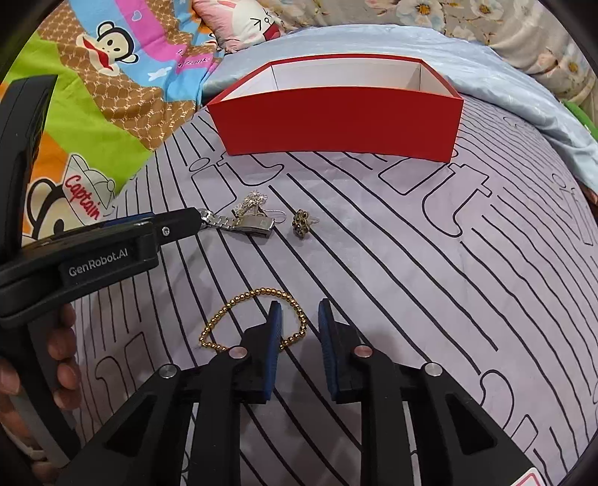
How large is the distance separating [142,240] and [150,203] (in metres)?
0.177

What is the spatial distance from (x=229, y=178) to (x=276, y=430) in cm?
20.7

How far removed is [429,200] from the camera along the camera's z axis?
0.153 m

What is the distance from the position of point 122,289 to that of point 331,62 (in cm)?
38.0

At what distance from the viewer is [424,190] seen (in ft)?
0.520

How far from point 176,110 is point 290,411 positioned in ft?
1.806

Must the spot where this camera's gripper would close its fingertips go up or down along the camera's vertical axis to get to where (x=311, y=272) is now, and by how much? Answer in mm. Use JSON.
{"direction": "up", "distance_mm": 24}

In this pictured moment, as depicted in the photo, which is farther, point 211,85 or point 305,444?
point 211,85

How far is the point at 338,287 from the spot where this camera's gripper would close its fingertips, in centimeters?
2.7

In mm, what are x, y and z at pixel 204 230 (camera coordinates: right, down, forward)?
(-78, -17, 179)

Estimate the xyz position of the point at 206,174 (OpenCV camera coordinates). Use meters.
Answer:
(-0.099, -0.081, 0.221)

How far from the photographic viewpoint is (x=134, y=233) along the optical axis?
7.6cm

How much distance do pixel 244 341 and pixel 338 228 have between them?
0.100 m

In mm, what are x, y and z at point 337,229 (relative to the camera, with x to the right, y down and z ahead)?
(25, -15, 155)

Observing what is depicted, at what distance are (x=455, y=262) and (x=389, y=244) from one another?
47 mm

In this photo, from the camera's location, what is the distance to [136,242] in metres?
0.078

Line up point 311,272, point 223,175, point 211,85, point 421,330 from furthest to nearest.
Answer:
point 211,85
point 223,175
point 311,272
point 421,330

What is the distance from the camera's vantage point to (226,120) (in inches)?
7.49

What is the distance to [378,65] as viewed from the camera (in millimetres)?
234

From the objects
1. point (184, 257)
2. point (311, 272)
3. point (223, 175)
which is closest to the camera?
point (311, 272)

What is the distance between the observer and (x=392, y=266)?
0.133 metres

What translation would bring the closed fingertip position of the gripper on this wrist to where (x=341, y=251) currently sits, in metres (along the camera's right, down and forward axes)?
(0.025, -0.036, 0.016)

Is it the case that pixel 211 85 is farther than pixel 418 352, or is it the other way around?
pixel 211 85

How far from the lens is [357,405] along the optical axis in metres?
0.096

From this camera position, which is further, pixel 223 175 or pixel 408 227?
pixel 223 175

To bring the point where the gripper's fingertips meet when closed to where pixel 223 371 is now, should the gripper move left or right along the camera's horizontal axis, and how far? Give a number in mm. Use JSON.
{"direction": "left", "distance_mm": 26}

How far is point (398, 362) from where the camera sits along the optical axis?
4.08 inches
